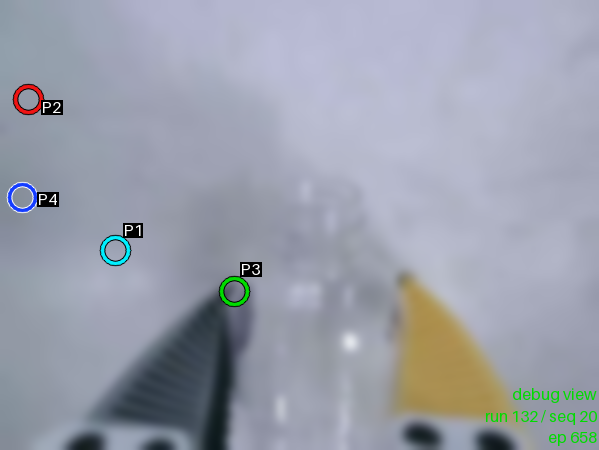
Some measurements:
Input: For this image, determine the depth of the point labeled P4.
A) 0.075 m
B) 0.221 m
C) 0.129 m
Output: C
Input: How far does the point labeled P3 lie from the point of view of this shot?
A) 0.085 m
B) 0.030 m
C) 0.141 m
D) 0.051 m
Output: C
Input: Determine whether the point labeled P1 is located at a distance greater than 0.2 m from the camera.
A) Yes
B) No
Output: B
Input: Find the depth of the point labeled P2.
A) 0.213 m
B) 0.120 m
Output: B
